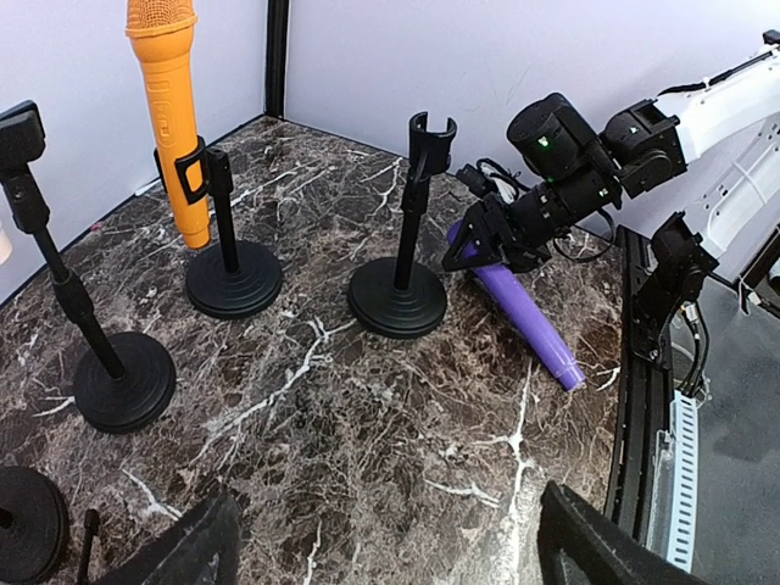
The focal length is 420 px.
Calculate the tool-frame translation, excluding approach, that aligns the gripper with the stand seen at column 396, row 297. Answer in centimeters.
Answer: 1.4 centimeters right, then 9.8 centimeters down
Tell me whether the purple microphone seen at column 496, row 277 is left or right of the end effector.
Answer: Right
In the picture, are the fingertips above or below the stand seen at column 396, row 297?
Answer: Below
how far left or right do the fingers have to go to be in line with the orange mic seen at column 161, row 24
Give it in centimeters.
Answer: 13.8 centimeters left
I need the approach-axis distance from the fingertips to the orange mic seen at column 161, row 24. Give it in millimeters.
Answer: About 184 millimeters
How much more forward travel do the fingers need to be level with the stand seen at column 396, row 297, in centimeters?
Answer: About 34.5 centimeters
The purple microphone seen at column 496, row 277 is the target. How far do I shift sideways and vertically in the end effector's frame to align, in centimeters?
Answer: 12.6 centimeters right, then 8.1 centimeters down
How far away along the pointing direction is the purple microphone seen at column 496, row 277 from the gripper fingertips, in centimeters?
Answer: About 36.3 centimeters
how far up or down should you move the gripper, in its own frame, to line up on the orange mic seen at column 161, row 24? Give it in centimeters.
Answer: 15.9 centimeters up
